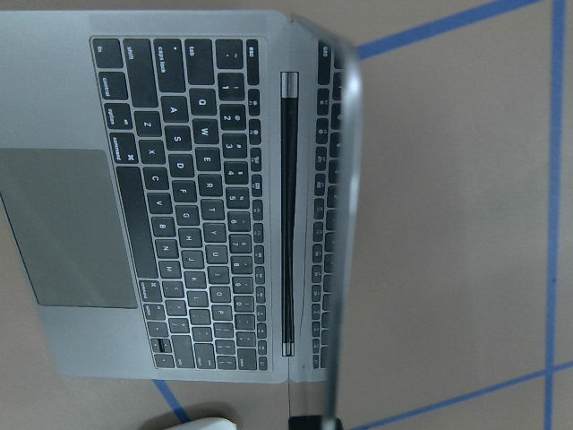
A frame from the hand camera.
What's the 3D distance the surface at (132, 102) to the surface at (111, 160)? In millimetres, please. Digits only.
=> 45
What's the 3D distance the surface at (483, 23) to the surface at (45, 404)? In millimetres, please. Digits only.
=> 521
What's the 3D distance the surface at (506, 32) to the surface at (385, 134)? In millimetres, please. Digits only.
=> 111
Camera-to-surface at (506, 32) range? In millimetres, please. Digits only.
=> 302
Give me the depth of the surface at (111, 160). In millimetres, please. Digits only.
=> 293
In this image, which is closer: the surface at (474, 123) or the surface at (132, 102)?
=> surface at (132, 102)
Which one is closer up, the surface at (45, 404) or the surface at (483, 23)?
=> surface at (483, 23)
